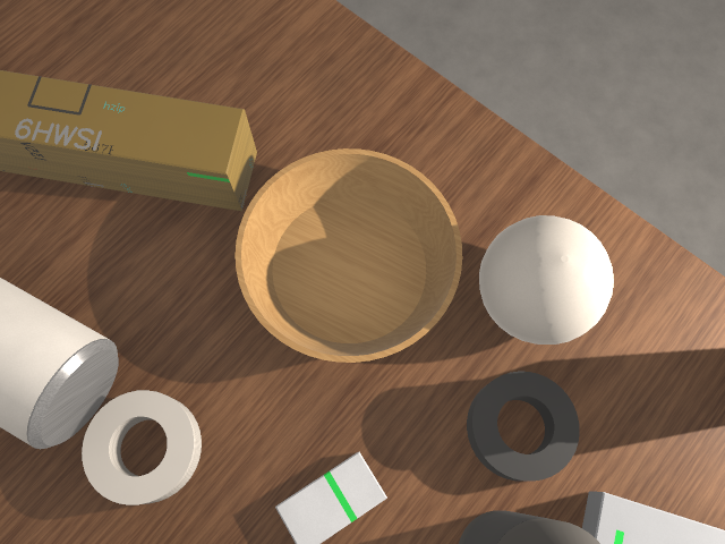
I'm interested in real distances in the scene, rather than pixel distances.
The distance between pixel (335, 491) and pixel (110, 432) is 5.1 inches.
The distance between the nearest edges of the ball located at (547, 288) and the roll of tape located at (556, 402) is 0.6 inches.
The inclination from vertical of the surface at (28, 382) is 83 deg.
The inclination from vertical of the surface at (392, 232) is 90 deg.
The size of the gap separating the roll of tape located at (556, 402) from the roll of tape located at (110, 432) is 6.1 inches.
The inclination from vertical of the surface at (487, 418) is 90 deg.
